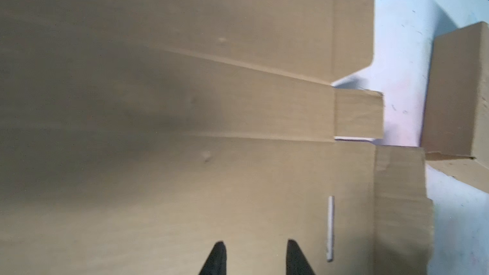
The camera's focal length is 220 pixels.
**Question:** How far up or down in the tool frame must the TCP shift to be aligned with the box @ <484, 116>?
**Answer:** 0.021 meters down

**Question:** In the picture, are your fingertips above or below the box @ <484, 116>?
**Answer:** below

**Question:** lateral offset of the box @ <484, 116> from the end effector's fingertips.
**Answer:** 0.285 meters to the right

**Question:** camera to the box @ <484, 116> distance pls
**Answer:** 0.264 meters

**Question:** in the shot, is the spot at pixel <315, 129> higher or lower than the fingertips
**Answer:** higher

